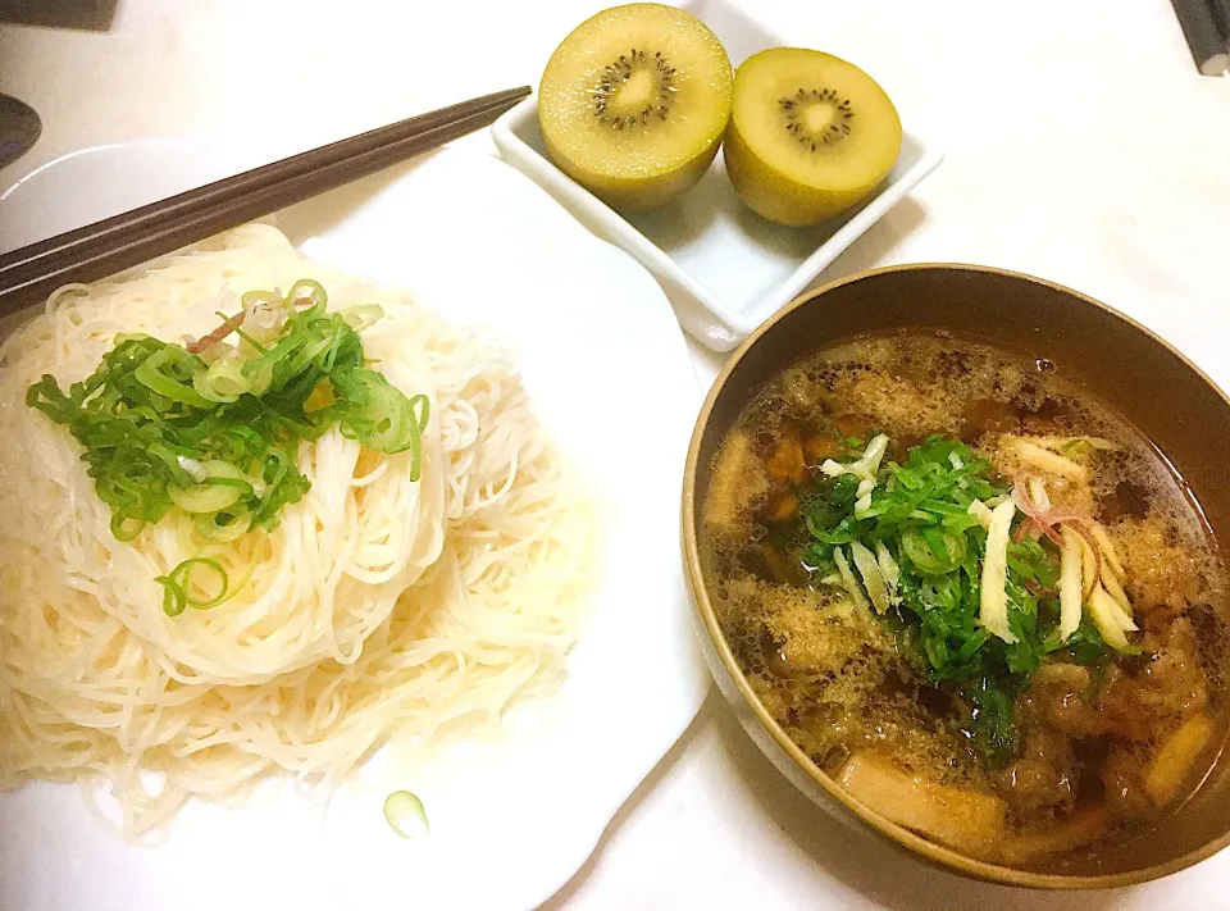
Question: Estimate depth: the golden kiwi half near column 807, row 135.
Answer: roughly 31.1 centimetres

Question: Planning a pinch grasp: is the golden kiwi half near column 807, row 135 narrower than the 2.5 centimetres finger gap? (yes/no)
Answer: no

